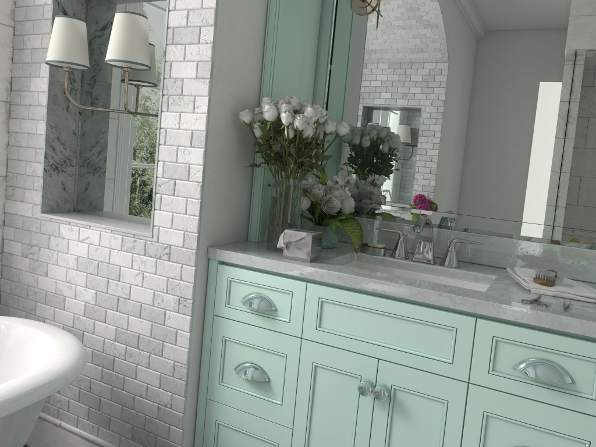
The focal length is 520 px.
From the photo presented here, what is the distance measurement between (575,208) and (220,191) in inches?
57.7

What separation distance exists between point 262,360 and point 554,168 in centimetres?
143

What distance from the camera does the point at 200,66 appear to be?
2.00 meters

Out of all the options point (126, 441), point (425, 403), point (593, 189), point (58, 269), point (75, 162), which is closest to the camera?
point (425, 403)

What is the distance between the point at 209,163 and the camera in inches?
80.4

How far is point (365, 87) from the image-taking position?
2530 millimetres

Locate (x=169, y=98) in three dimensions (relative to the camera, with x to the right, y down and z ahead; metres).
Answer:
(-0.52, -0.42, 2.08)

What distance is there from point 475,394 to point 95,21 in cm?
232

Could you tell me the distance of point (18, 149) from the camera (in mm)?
2519

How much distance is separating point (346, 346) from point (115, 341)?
41.7 inches

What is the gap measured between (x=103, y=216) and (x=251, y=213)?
0.76 metres

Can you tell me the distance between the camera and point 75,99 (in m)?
2.54

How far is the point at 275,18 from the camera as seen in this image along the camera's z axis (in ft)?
7.40

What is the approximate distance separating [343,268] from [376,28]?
1.25 metres

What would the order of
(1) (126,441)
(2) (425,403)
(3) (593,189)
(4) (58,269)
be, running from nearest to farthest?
(2) (425,403) → (3) (593,189) → (1) (126,441) → (4) (58,269)

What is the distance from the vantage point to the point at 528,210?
221 centimetres

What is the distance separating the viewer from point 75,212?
8.48 feet

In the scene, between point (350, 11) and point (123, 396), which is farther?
point (350, 11)

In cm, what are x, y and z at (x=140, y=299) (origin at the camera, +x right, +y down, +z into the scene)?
(-66, 41, 217)

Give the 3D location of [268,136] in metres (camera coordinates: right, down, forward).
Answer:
(-0.12, -0.26, 2.07)

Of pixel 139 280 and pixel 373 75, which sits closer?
pixel 139 280

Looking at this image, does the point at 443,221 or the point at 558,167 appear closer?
the point at 558,167

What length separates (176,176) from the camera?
2.07 metres
